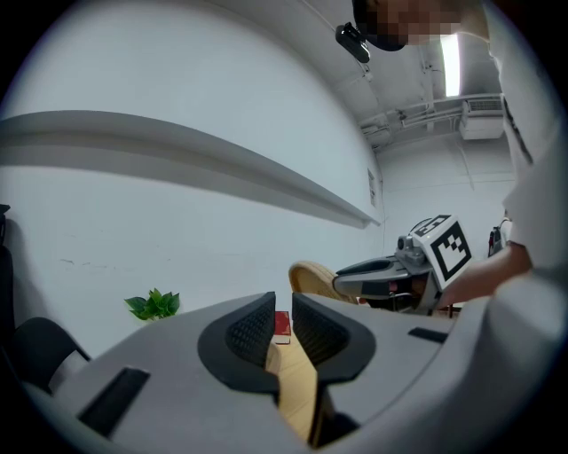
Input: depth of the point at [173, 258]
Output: 43.5 cm.
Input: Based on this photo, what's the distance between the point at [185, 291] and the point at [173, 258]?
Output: 14.9 cm.
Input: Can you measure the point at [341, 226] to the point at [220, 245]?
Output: 120.7 cm.
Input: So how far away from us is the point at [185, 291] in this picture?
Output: 45.4 cm.
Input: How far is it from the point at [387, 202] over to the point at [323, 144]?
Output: 227.7 cm.
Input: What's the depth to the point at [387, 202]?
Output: 230.7 cm.
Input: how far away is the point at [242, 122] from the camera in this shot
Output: 47.3 cm.
